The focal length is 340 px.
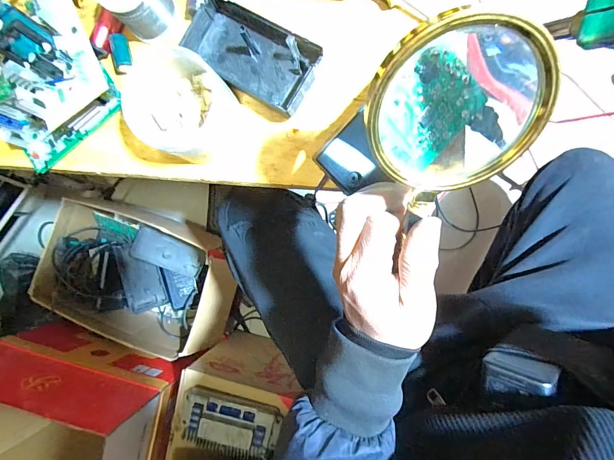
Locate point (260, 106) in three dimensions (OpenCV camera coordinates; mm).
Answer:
(-45, -120, 335)

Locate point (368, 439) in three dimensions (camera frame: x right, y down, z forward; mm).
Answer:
(48, 164, 263)

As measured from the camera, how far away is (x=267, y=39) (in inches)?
12.97

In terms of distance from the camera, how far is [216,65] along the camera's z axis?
34.1 cm

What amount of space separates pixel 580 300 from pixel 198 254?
2.340 feet

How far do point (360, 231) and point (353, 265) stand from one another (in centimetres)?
2.4

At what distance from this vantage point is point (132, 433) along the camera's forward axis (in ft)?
1.822

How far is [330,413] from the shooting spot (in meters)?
0.275

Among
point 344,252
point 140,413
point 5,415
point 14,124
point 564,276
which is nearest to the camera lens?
point 344,252

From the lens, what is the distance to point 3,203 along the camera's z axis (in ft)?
2.351

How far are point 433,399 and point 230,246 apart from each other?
314 millimetres

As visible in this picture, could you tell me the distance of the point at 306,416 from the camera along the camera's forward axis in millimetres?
282

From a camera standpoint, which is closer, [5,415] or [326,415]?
[326,415]

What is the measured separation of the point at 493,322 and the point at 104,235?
883 millimetres

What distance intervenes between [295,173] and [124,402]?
0.607 metres

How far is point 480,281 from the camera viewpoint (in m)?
0.620

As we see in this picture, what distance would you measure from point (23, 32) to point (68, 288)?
0.639m

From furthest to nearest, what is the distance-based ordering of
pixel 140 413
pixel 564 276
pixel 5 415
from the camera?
pixel 5 415 → pixel 140 413 → pixel 564 276

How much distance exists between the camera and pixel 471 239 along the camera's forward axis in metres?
0.811

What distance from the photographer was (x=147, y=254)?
811mm

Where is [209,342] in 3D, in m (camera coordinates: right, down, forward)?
(-0.219, 0.254, 0.764)

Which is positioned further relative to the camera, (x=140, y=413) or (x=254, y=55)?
(x=140, y=413)

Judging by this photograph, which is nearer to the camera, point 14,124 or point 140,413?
point 14,124
